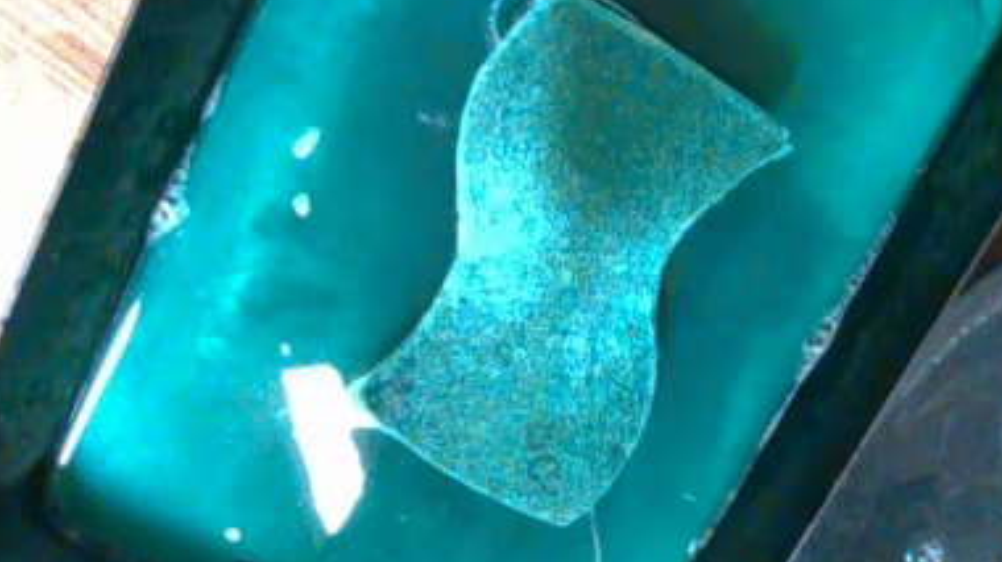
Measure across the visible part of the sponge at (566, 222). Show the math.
Real size ~ 12.9 cm
Endpoints: (439, 468), (661, 40)
Apparent size = sqrt((661 - 439)**2 + (468 - 40)**2) = 482 px
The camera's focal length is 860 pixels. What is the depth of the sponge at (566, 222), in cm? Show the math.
Depth = focal length * real size / apparent size = 860 * 12.9 / 482 = 23.0 cm
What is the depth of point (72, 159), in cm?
17.6
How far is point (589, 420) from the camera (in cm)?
23.5
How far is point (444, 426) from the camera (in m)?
0.234
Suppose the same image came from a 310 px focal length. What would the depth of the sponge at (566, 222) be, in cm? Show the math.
Depth = focal length * real size / apparent size = 310 * 12.9 / 482 = 8.3 cm
